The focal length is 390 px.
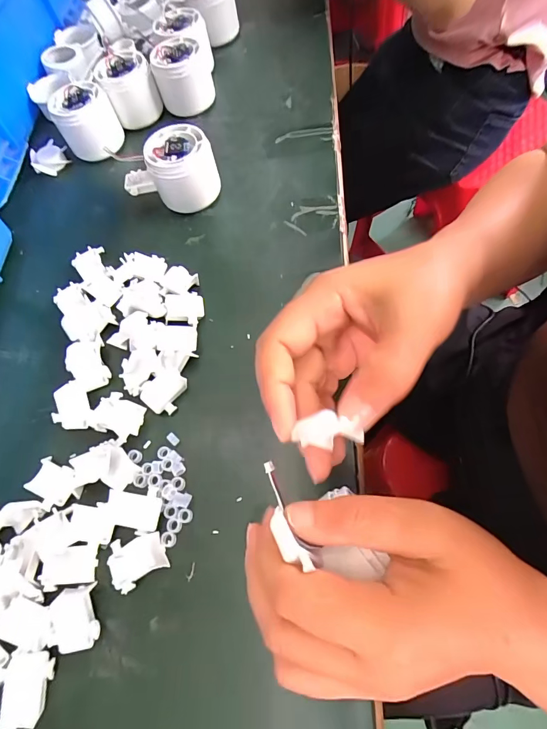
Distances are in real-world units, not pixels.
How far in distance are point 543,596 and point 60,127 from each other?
51.8cm

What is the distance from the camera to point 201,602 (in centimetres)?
23.1

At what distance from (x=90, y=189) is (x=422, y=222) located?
3.935 ft

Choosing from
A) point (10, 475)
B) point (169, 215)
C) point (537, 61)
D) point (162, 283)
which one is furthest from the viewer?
point (537, 61)

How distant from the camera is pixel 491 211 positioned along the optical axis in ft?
0.918

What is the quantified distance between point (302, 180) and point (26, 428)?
31.3 cm

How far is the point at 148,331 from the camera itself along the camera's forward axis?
30.4 cm

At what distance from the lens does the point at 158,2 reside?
0.498 metres

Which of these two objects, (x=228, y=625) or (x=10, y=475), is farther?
(x=10, y=475)

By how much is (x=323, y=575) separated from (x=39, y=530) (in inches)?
7.78

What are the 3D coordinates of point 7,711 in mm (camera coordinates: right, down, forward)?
(-147, 191, 215)

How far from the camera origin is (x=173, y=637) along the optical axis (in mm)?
226

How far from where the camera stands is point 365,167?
0.778 m

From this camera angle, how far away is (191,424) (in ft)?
0.920

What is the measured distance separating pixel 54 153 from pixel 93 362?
0.872 feet

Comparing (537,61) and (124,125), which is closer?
(124,125)

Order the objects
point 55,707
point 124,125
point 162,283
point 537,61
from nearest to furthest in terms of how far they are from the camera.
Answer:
point 55,707, point 162,283, point 124,125, point 537,61

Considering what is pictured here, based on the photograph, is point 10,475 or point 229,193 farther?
point 229,193

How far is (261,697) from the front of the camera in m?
0.210

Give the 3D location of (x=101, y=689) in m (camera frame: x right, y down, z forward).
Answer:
(-0.097, 0.184, 0.220)

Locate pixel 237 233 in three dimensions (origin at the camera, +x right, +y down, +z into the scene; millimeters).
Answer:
(-32, -117, 348)

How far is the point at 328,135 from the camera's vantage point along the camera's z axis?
38.7 cm

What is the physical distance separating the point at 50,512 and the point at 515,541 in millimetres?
343
